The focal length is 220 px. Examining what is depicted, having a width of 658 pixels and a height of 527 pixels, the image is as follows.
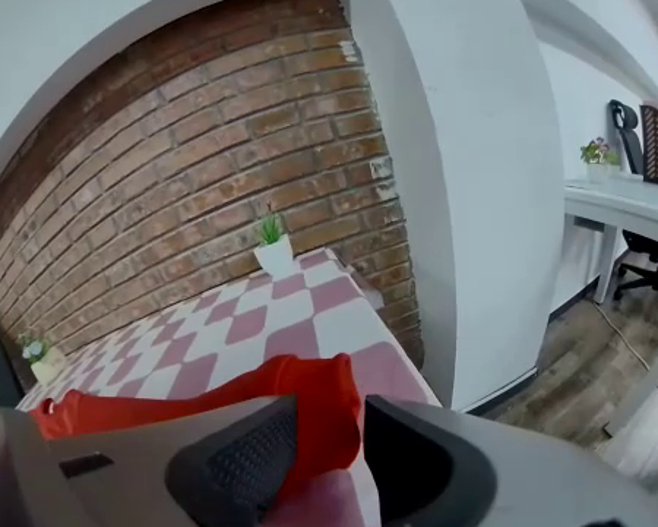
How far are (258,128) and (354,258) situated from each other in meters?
0.399

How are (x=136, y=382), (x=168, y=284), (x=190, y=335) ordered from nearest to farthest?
(x=136, y=382) → (x=190, y=335) → (x=168, y=284)

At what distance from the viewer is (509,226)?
1.356 ft

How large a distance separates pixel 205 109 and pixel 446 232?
600 millimetres

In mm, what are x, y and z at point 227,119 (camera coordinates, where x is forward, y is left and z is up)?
(446, 232, 336)

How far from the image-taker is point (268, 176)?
1.643ft

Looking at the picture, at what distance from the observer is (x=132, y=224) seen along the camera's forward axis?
46.4 centimetres

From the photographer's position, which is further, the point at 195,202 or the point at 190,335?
the point at 195,202

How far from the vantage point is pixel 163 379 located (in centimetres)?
23.5

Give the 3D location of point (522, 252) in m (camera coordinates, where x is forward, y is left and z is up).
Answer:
(0.439, -0.473, 0.039)

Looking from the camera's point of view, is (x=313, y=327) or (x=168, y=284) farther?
(x=168, y=284)

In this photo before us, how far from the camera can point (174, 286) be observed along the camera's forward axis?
0.527 metres

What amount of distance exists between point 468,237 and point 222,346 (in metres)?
0.483

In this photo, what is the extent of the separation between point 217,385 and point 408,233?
1.820 ft

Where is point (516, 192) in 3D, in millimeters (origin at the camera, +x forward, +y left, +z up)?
(391, -408, 166)

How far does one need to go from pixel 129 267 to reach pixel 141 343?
24.3 cm

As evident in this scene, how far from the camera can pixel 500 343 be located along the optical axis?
527mm

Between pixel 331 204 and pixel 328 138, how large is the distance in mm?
158

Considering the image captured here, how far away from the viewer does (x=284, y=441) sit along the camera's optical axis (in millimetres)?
85

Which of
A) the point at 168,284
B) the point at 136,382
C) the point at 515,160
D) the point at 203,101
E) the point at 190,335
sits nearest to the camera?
the point at 136,382

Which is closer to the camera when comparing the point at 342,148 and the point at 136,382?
the point at 136,382

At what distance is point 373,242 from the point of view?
0.588m

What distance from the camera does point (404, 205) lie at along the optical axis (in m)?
0.552
